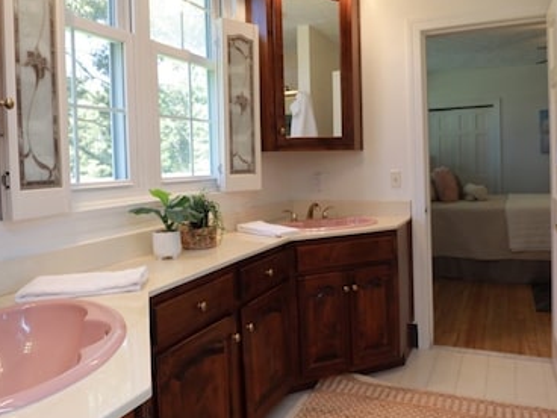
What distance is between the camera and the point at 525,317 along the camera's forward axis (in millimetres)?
2973

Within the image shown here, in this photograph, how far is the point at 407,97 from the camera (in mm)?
2477

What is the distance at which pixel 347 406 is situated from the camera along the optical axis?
2057 mm

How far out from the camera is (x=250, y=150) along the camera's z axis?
2.36 meters

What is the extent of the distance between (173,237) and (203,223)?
16 cm

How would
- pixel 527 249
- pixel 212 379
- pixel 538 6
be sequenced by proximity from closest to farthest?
pixel 212 379
pixel 538 6
pixel 527 249

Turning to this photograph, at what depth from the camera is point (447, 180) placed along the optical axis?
462 cm

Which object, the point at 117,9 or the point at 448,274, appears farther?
the point at 448,274

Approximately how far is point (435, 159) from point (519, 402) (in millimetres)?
4535

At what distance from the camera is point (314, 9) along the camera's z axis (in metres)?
2.42

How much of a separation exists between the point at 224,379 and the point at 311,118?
150cm

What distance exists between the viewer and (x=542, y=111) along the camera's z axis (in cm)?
520

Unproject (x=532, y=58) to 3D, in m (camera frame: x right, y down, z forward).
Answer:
(3.34, -1.98, 4.90)

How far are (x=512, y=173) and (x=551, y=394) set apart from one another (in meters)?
4.30

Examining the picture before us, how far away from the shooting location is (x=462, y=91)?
5.74 metres

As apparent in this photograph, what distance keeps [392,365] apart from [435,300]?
131 centimetres

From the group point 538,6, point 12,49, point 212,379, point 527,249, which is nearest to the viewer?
point 12,49

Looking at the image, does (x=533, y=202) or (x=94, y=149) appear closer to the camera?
(x=94, y=149)

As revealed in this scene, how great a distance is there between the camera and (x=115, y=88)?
6.03 feet

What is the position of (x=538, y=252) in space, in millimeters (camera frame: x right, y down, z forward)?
(2423, 401, 3618)

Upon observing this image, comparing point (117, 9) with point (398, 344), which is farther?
point (398, 344)

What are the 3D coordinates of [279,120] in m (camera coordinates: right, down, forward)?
(0.02, -0.53, 2.42)

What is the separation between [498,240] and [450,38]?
2180 millimetres
